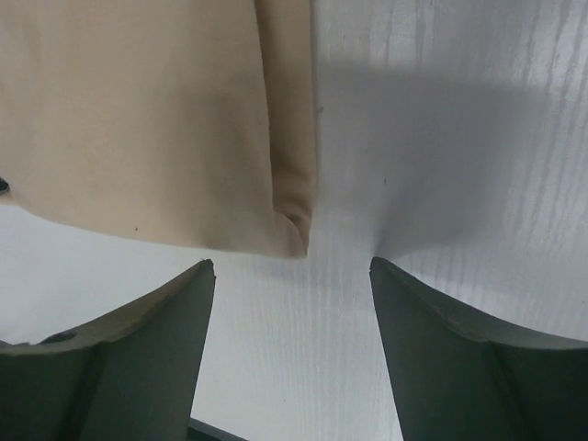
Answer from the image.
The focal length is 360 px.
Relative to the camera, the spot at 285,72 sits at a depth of 0.13 m.
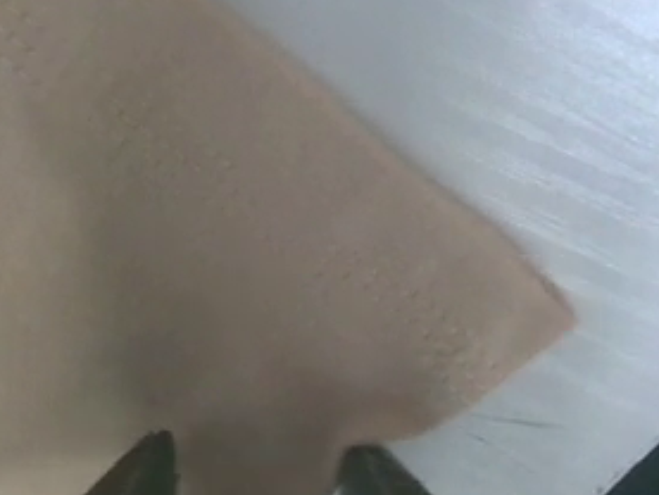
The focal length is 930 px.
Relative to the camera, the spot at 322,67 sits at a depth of 0.12 m.
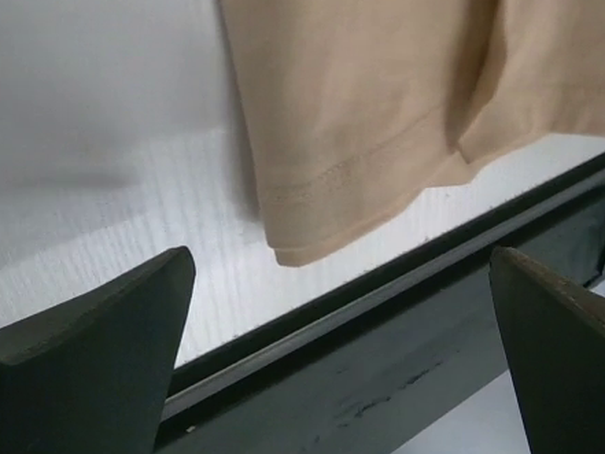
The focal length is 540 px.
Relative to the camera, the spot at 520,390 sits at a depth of 0.12 m.
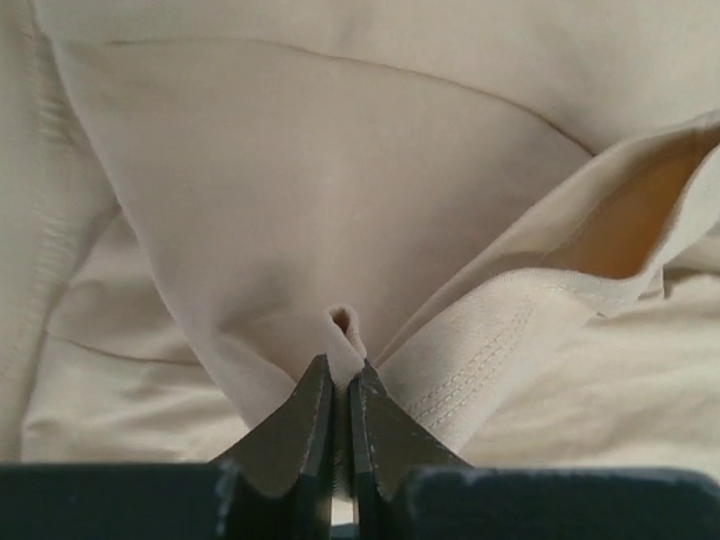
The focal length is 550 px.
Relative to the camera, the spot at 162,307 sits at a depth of 0.19 m.
